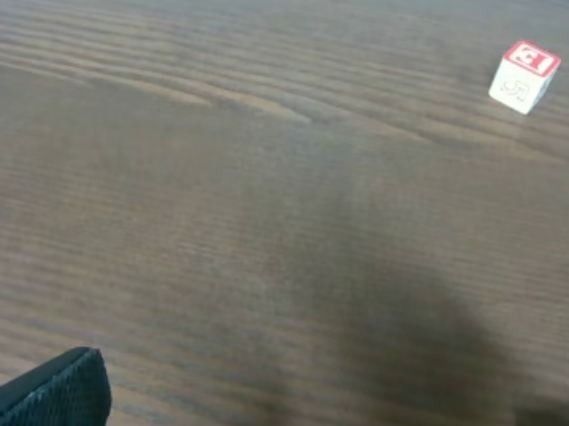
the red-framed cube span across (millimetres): 31
